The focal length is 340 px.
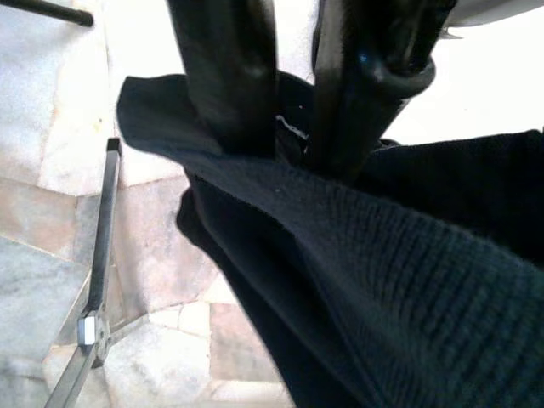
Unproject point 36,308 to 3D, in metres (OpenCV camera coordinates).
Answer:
(-0.523, 0.219, 0.735)

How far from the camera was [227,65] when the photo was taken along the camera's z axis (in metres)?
0.063

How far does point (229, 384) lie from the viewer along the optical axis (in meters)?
0.857

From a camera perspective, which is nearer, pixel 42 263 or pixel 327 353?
pixel 327 353

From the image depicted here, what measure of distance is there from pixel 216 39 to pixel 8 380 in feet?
3.290

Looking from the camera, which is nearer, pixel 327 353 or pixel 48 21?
pixel 327 353

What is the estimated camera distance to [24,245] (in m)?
0.707

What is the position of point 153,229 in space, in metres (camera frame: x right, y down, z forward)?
(-0.270, 0.045, 0.755)

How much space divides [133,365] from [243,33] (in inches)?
34.87

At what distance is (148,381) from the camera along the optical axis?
2.632 feet

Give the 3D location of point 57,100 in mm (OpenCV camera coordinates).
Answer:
(-430, -217, 662)

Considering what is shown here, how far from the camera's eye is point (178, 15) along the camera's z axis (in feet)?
0.207

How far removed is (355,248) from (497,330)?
0.026 metres

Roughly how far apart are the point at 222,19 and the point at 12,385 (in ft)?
3.310

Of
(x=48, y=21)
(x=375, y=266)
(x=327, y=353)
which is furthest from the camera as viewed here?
(x=48, y=21)

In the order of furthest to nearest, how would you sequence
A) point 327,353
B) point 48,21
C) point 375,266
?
point 48,21, point 327,353, point 375,266

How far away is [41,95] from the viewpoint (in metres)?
0.656

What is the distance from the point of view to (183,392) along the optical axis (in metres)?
0.839

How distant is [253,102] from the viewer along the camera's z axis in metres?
0.063

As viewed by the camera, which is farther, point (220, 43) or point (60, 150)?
point (60, 150)

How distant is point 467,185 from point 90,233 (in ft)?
2.526

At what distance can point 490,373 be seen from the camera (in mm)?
54

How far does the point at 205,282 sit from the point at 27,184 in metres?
0.425
